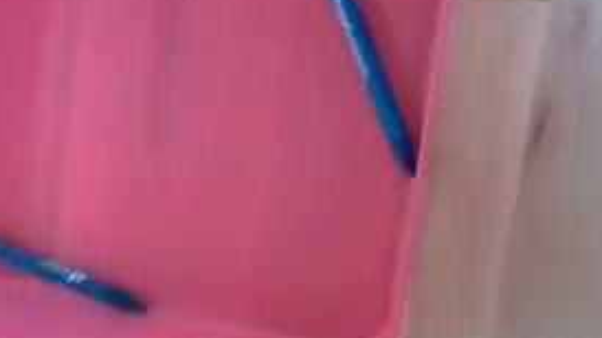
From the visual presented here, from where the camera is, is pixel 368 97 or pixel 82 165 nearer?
pixel 368 97

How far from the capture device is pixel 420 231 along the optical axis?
0.256 m

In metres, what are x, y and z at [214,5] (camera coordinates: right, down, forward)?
(-0.033, -0.061, 0.281)

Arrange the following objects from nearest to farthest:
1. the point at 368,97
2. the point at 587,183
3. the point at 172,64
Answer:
the point at 587,183 → the point at 368,97 → the point at 172,64

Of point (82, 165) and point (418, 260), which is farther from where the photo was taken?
point (82, 165)

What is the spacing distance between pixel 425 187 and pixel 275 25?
3.24 inches

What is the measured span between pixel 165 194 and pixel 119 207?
0.82 inches

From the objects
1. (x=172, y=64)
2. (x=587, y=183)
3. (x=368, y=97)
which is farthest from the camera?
(x=172, y=64)

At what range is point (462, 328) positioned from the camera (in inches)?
9.84

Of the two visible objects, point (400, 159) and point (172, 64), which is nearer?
point (400, 159)

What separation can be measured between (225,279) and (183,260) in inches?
0.74

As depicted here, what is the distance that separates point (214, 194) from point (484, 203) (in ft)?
0.330

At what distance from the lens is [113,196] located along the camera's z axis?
286 millimetres

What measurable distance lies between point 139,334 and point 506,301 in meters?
0.140

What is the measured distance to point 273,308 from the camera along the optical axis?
267 millimetres

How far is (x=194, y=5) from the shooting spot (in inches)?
11.13

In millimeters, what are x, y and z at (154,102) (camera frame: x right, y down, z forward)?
(-58, -26, 284)

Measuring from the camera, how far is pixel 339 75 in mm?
267

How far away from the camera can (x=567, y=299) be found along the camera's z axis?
0.793 feet

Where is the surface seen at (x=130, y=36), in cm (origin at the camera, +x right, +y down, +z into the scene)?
(-6.8, -5.2, 28.9)

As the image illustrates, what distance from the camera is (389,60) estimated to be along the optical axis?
0.861ft

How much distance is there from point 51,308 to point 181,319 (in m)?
0.059

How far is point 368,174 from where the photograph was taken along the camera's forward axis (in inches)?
10.30
